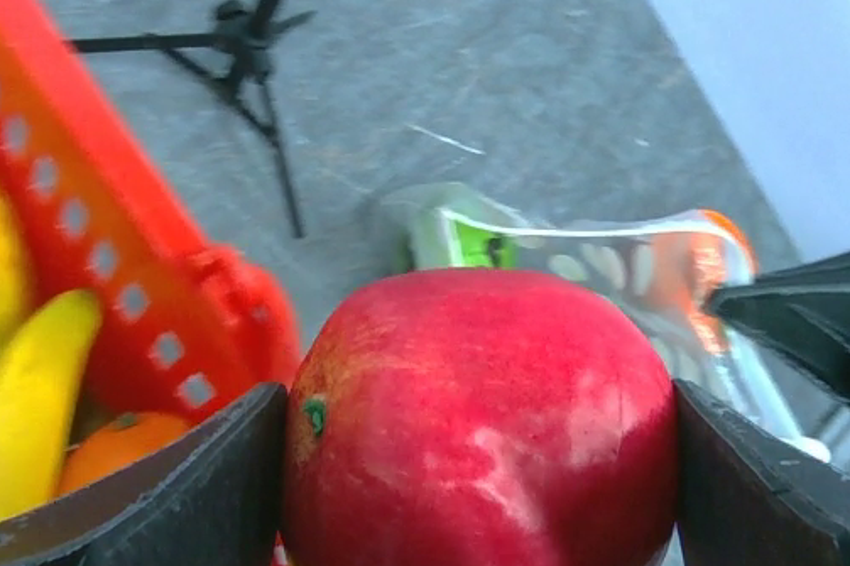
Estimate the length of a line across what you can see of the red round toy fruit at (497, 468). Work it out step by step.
True span ≈ 6.5 cm
Edge pixels: (285, 457), (677, 479)
Apparent span = √((677 − 285)² + (479 − 457)²) = 393 px
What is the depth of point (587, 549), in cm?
11.0
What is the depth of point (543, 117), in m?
0.654
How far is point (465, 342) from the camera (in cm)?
11.6
